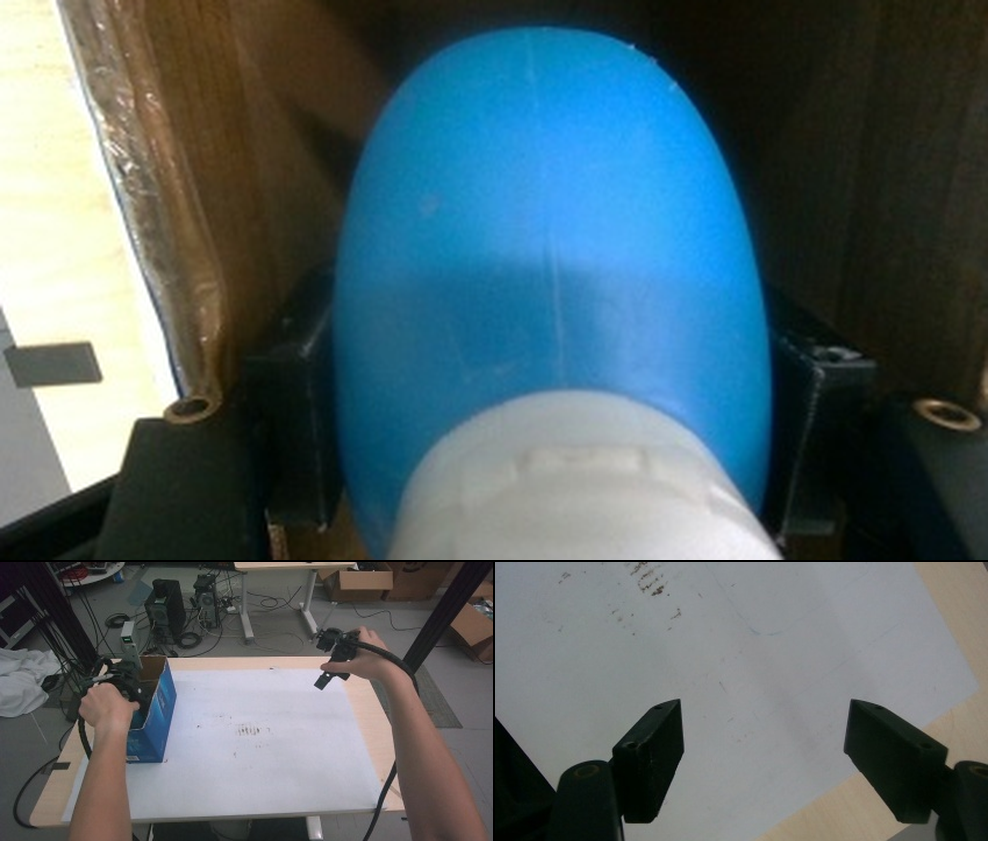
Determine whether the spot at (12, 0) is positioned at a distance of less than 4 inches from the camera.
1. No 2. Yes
1.
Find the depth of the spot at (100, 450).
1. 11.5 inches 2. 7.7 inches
1.
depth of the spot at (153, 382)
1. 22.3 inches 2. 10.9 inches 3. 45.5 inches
2.
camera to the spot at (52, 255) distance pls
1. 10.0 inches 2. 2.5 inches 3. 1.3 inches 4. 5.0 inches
1.
